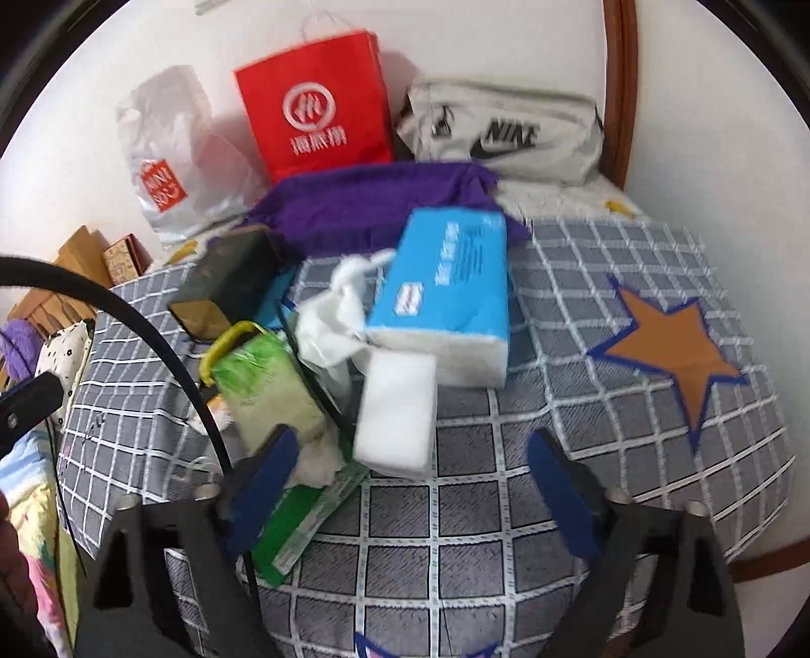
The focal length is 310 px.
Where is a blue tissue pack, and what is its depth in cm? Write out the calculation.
Location: (443, 302)
Edge pixels: (380, 291), (507, 300)
Span in pixels = √((507 − 380)² + (300 − 291)²) = 127 px
Actual span ≈ 8.4 cm
Depth = focal length × actual span / span in pixels = 310 × 8.4 / 127 = 20.5 cm
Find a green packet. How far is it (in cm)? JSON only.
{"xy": [266, 392], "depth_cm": 16.6}
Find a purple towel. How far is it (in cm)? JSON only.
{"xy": [350, 209], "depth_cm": 41.1}
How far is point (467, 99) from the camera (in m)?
0.38
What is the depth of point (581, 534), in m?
0.06
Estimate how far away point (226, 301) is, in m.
0.25
